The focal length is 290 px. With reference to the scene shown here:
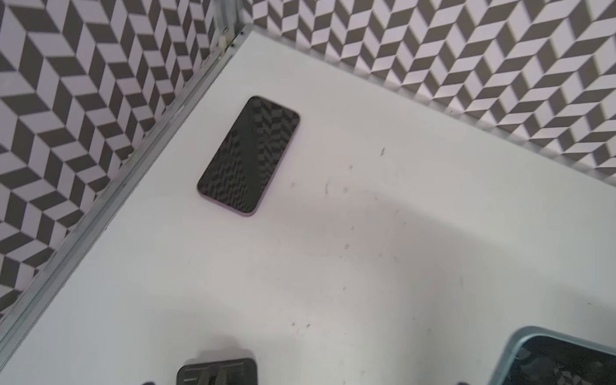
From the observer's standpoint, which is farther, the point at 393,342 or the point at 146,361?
the point at 393,342

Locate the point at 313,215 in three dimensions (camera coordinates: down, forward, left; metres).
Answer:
(0.027, 0.335, -0.007)

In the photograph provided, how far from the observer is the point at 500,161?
41.6 centimetres

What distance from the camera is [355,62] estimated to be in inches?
18.79

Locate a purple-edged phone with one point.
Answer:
[249,155]

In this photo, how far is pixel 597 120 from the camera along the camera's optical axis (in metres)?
0.405

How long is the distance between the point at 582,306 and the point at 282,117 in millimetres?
399

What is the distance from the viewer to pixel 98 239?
290mm

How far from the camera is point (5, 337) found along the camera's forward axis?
25.6 centimetres

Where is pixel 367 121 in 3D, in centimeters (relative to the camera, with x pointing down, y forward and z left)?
(-8.7, 41.5, -8.1)

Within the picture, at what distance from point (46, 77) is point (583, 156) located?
63.7 cm

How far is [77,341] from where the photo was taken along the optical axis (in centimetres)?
24.5

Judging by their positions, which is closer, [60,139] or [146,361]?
[146,361]

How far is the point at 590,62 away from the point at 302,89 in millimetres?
332

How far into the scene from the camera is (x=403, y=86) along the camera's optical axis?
477 mm

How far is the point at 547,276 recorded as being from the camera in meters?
0.343

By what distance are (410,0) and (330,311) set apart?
363mm
